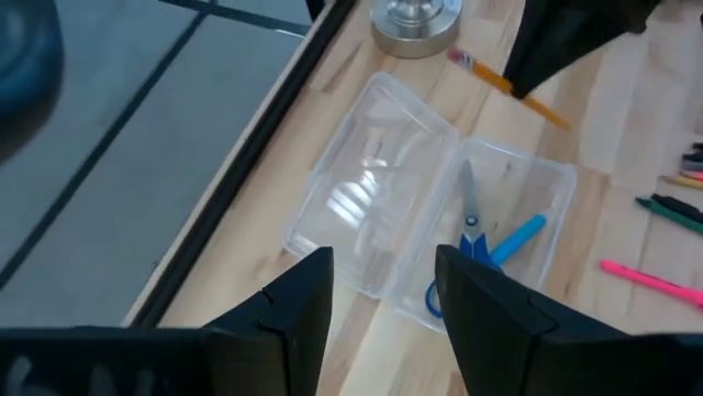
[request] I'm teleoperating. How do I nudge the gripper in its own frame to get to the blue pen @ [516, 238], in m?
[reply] right by 0.159; down by 0.107; forward by 0.239
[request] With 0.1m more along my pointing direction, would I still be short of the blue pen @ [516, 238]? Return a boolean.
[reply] true
